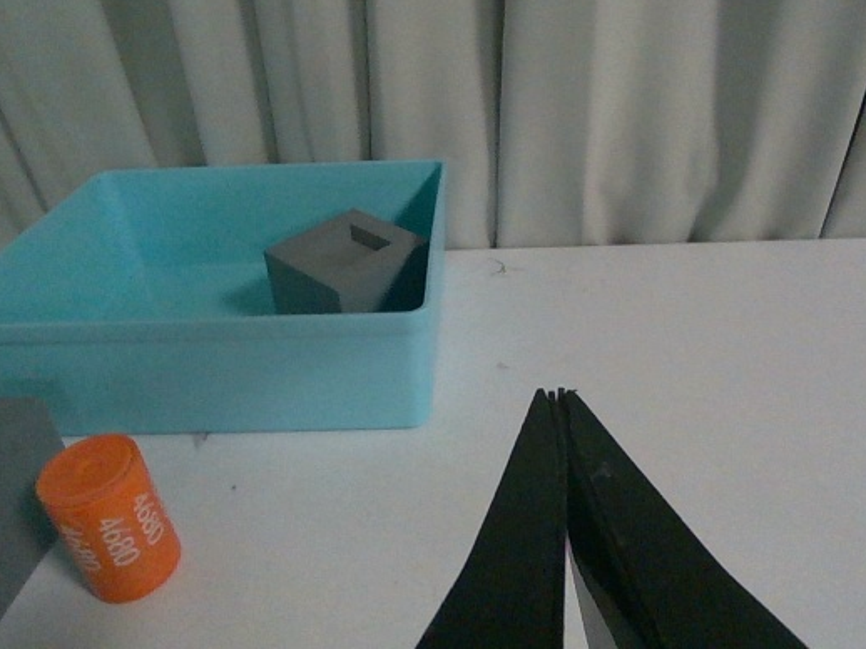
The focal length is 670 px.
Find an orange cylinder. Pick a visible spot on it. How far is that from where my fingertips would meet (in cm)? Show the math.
Where the fingertips would meet: pixel (527, 405), depth: about 10.0 cm
Orange cylinder: pixel (106, 521), depth: about 31.9 cm
Forward = object depth - fingertip depth = 31.9 - 10.0 = 21.9 cm
Right of the fingertips: about -18.7 cm
Down from the fingertips: about 10.6 cm
Straight-line distance = sqrt(forward^2 + right^2 + down^2) = sqrt(21.9^2 + (-18.7)^2 + 10.6^2) = 30.7 cm
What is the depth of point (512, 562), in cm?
6.6
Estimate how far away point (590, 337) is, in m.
0.53
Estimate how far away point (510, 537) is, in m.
0.07
